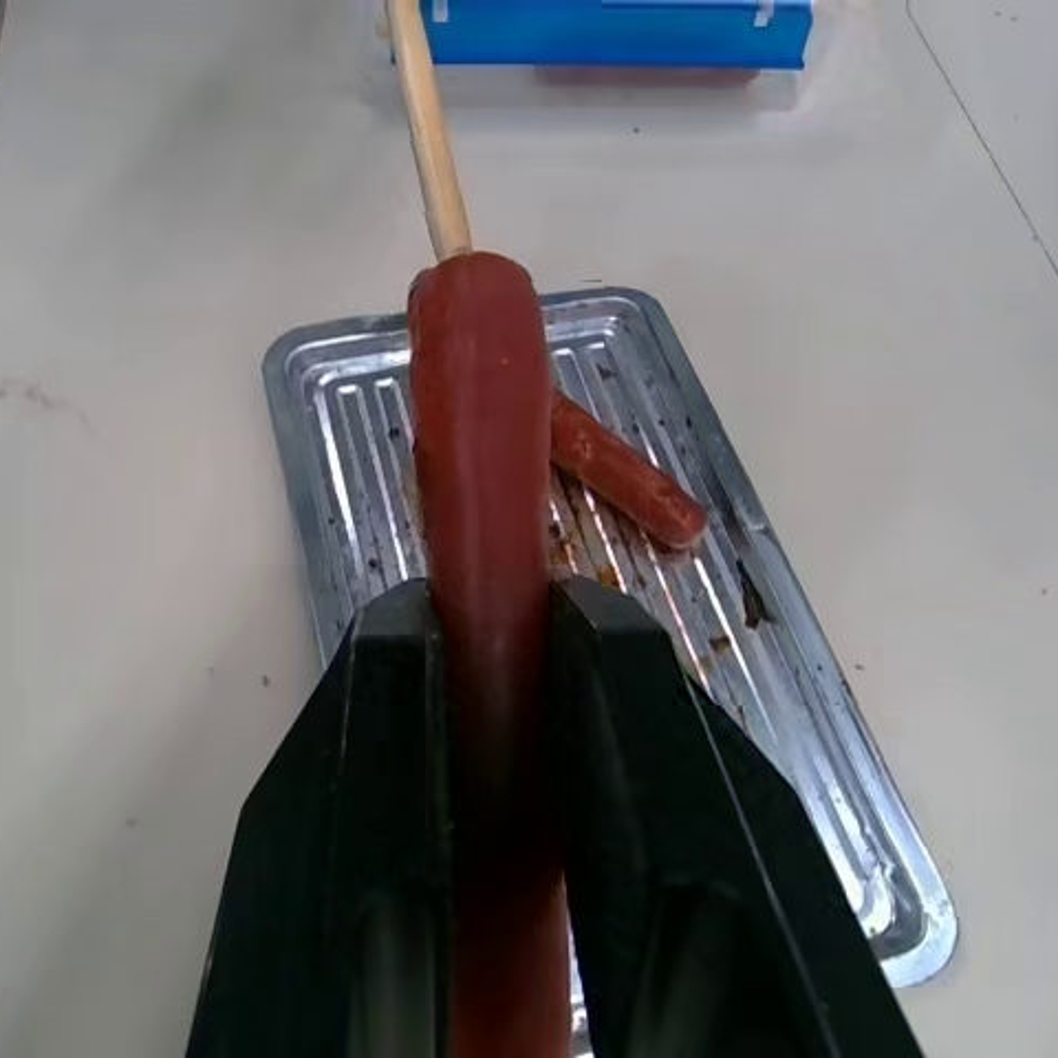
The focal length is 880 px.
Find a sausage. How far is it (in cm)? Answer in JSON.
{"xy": [589, 450], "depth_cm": 26.2}
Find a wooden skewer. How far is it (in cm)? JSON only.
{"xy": [452, 210], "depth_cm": 12.8}
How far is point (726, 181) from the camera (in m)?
0.343
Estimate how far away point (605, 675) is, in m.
0.071
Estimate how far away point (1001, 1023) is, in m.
0.206
